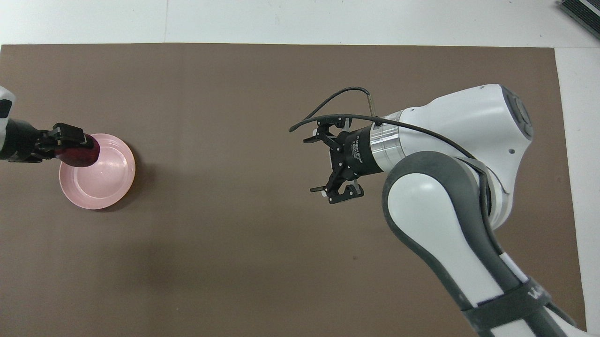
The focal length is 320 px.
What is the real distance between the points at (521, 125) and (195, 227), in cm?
75.5
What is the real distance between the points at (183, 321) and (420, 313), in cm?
60.6
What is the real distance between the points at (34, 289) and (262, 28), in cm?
92.6
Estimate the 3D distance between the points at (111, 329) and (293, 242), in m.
0.51
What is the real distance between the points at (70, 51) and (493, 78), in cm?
122.3
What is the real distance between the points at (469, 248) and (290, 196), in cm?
60.3
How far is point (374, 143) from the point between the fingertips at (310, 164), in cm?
18.3
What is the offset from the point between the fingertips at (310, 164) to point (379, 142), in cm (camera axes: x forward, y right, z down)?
-16.6, 9.1, -3.0
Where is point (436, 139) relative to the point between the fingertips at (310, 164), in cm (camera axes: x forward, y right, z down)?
-22.2, 14.6, -2.8
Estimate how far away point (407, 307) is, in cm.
83.4
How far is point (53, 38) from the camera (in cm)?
93.9
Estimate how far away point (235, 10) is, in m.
0.95
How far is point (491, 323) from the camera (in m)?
0.28
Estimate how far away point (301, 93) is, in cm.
91.4
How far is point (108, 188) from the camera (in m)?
0.86
